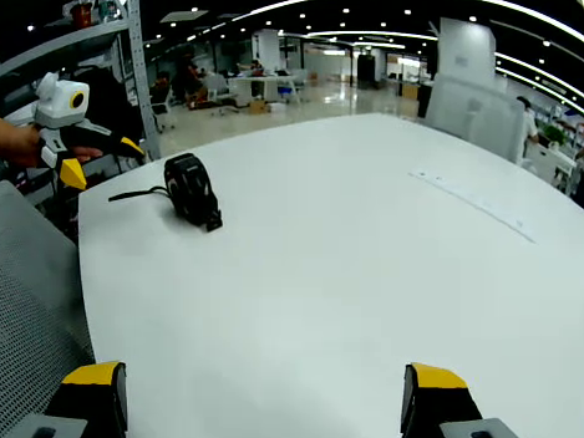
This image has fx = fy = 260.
Looking at the spot at (x=182, y=157) and the spot at (x=228, y=327), the one further back is the spot at (x=182, y=157).
The distance from the camera to the spot at (x=60, y=286) comes out to 8.7 inches.
From the viewpoint of this photo, the spot at (x=331, y=51) is 201.7 inches away.
The spot at (x=354, y=251) appears at a camera distance of 10.9 inches.
Looking through the camera, the spot at (x=395, y=436) is about 4.8 inches away.
The depth of the spot at (x=275, y=36) is 189.6 inches.
